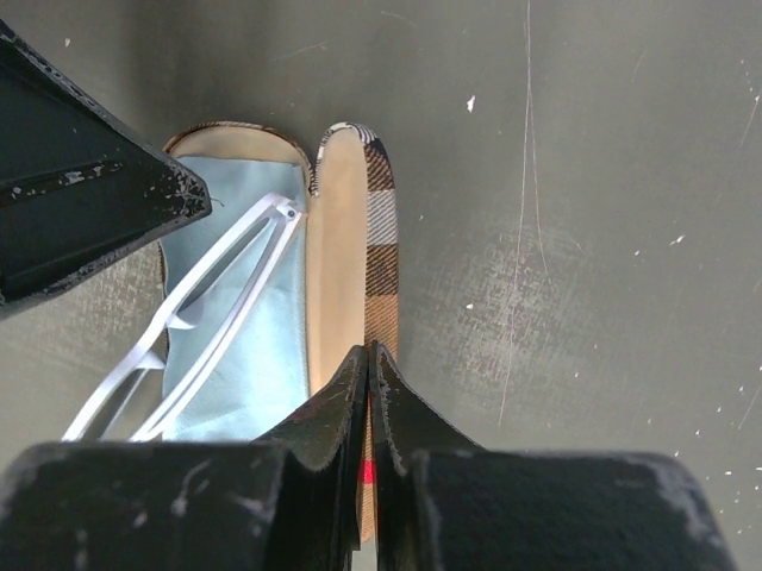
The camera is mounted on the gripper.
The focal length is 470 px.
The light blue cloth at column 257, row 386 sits 20.4 cm from the camera.
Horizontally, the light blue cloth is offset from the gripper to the left.
